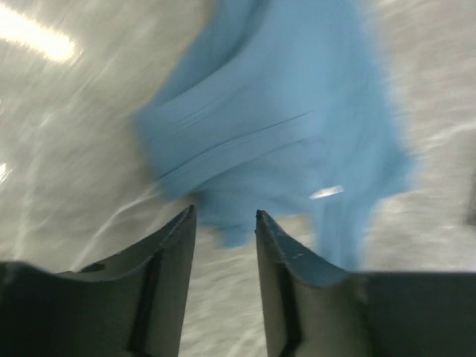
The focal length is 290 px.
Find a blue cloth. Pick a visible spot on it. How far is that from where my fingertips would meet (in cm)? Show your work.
Where the fingertips would meet: at (225, 215), depth ≈ 14.9 cm
Blue cloth: at (271, 114), depth ≈ 23.2 cm
Forward = object depth − fingertip depth = 23.2 − 14.9 = 8.3 cm
Right of the fingertips ≈ 3.4 cm
Down from the fingertips ≈ -7.0 cm
Distance = √(forward² + right² + down²) = √(8.3² + 3.4² + (-7.0)²) = 11.4 cm
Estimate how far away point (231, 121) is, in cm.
22.1
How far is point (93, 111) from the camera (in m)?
0.177
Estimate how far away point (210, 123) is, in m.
0.214
